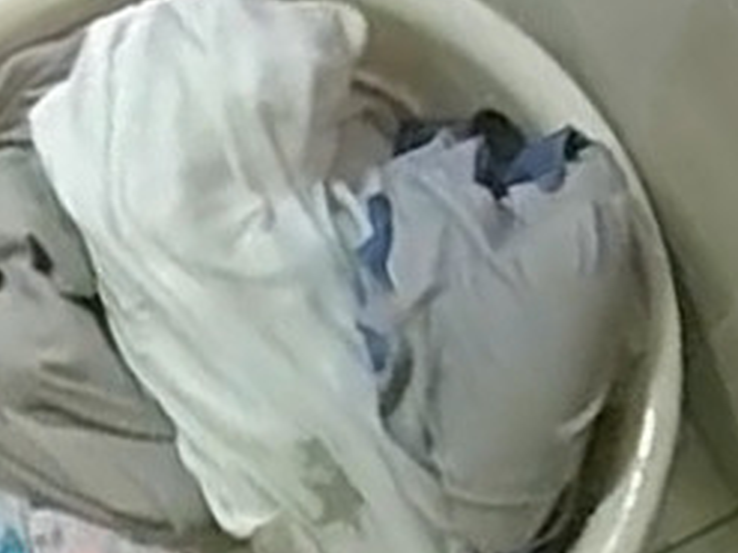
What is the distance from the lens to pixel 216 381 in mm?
627

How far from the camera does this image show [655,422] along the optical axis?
25.24 inches

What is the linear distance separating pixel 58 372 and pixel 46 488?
4.5 cm

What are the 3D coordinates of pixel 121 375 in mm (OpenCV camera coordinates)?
(-86, 34, 637)

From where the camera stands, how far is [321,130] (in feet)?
2.188

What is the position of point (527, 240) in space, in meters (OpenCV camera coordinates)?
(0.052, -0.012, 0.603)

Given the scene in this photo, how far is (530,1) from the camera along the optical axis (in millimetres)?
763

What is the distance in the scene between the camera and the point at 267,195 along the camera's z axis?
640 millimetres

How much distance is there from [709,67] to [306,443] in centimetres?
18.4

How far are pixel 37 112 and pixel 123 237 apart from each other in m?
0.068

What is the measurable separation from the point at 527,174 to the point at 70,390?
7.02 inches

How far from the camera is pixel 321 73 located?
0.650 m

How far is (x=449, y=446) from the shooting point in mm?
625

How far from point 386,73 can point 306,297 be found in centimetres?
14.1

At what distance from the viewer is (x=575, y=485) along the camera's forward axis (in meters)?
0.649

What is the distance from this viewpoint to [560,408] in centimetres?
60.8

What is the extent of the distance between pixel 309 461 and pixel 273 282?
6.3cm

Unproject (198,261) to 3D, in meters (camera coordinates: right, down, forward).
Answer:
(-0.058, -0.005, 0.627)
